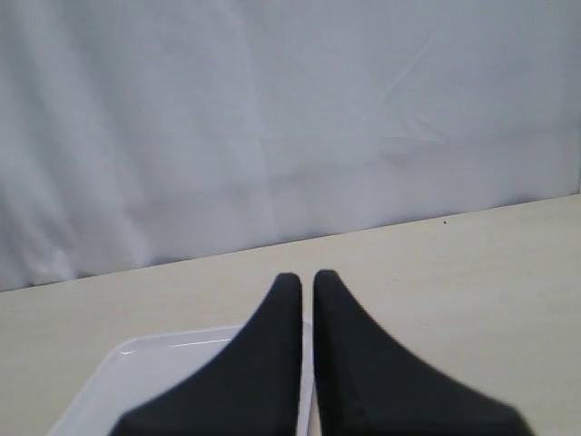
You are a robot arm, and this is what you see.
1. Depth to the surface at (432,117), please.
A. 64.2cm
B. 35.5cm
A.
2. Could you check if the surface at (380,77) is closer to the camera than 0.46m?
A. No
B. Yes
A.
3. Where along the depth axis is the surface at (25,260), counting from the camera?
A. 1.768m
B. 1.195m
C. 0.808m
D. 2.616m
C.
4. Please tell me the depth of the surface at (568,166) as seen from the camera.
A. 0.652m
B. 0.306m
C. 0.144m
A.
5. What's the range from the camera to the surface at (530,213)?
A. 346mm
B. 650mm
B.
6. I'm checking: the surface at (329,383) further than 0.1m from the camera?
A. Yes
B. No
B.
